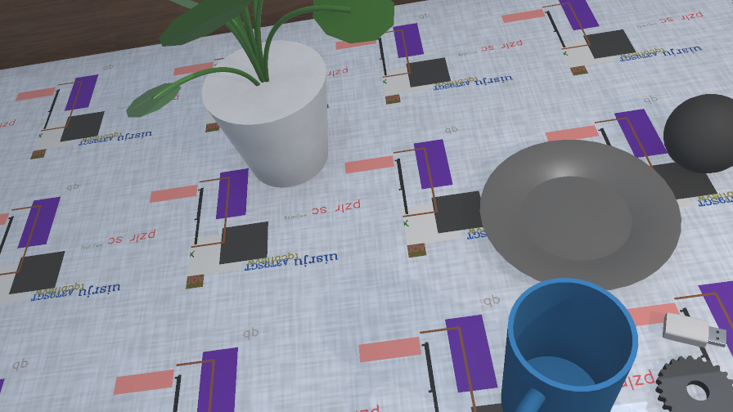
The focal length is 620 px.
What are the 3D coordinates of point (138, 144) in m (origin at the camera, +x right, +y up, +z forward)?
(-0.244, 0.066, 0.659)

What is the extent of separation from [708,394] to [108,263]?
1.625 ft

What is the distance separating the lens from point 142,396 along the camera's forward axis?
476 millimetres

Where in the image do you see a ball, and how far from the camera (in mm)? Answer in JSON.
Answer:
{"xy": [701, 134], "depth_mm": 494}

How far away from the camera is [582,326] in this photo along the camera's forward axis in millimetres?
401

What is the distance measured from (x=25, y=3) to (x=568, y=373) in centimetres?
70.2

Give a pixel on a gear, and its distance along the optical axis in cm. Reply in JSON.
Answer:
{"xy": [697, 375], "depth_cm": 42.3}

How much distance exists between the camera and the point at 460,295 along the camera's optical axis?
0.494 m

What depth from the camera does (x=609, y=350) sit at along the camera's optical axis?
389 millimetres

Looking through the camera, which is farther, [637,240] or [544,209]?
[544,209]

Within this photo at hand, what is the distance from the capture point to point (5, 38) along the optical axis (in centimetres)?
74.8

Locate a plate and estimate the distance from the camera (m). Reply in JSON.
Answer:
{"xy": [581, 213], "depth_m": 0.523}

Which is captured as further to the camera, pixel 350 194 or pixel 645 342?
pixel 350 194

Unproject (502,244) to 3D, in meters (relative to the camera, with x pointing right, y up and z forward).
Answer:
(0.111, -0.031, 0.503)

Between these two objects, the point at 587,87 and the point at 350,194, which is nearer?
the point at 350,194

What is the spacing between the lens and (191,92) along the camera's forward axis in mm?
702

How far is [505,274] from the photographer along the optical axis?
0.501m

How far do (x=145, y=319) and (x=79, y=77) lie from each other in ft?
1.239

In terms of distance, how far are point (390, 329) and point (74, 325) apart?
27.2cm

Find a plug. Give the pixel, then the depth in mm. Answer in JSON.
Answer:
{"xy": [692, 331], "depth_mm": 440}

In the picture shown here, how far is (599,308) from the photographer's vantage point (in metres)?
0.374
